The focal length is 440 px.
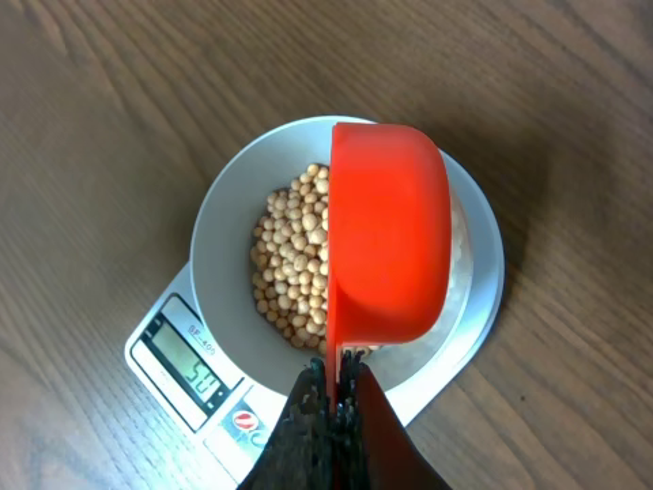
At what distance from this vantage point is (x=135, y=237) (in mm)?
300

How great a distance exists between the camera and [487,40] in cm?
25.5

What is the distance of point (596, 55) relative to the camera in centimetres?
24.0

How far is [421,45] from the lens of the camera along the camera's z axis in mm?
264

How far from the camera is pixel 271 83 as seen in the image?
0.285 m

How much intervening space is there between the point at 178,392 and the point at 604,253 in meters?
0.253

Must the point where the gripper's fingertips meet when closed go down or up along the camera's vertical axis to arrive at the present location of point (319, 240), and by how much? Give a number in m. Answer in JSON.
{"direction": "up", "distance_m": 0.037}

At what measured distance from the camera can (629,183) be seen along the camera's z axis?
232 mm

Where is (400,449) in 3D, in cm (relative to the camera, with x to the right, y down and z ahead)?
(1.0, 2.9, 6.2)

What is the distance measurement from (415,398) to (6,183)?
333mm

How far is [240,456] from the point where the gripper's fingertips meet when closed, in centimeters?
18.7

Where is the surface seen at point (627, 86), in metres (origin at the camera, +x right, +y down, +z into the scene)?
(0.162, -0.085, 0.236)

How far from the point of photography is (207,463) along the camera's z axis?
27.5cm

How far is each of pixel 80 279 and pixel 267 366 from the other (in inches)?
7.41

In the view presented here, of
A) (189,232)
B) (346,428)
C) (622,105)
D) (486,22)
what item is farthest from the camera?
(189,232)

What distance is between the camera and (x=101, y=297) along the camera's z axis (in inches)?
11.92

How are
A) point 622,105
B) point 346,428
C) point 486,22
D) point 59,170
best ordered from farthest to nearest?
1. point 59,170
2. point 486,22
3. point 622,105
4. point 346,428

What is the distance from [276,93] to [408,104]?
0.085 m

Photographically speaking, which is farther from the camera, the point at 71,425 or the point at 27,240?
the point at 27,240

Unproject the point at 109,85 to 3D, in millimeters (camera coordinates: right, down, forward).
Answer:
(-157, -115, 315)

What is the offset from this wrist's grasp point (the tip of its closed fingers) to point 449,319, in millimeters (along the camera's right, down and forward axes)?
(48, -6, 74)

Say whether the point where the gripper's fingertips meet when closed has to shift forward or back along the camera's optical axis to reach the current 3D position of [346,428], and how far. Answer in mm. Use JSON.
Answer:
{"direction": "back", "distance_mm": 25}

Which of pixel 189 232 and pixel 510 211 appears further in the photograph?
pixel 189 232

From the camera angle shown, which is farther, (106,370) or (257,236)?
(106,370)

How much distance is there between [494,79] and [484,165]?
50 mm

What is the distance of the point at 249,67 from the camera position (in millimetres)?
290

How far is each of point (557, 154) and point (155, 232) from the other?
0.823ft
